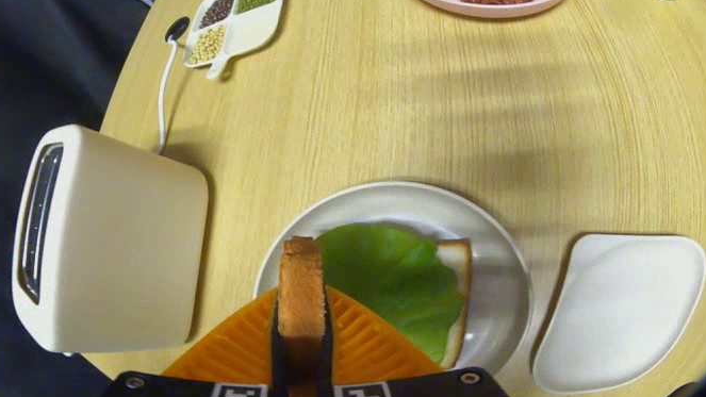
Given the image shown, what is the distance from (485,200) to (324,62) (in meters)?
0.22

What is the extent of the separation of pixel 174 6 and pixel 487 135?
596 millimetres

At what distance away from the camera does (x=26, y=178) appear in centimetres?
57.8

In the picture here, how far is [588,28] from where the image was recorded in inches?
9.06

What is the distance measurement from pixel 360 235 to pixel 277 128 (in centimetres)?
15.9

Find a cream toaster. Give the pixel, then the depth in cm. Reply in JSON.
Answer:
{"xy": [108, 240], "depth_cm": 21.9}

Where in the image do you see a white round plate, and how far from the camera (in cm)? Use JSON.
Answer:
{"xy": [501, 255], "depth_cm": 22.0}

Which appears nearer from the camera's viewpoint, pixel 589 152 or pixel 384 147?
pixel 589 152

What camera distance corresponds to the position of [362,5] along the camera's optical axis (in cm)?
32.6

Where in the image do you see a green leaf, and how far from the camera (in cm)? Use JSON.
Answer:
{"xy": [395, 278], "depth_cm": 22.5}

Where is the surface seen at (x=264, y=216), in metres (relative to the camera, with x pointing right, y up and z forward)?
(-0.080, -0.020, 0.314)

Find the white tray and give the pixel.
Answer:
(619, 309)

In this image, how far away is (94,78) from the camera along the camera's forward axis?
2.274 feet

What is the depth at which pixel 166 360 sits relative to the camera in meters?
0.32

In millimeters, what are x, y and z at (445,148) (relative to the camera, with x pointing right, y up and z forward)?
(74, 43, 268)

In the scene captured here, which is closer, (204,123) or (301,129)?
(301,129)

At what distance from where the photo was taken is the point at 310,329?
0.11 metres

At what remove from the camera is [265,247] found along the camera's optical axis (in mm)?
307

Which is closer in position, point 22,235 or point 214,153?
point 22,235

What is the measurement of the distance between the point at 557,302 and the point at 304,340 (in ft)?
0.65

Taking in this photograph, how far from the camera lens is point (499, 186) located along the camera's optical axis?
0.25m
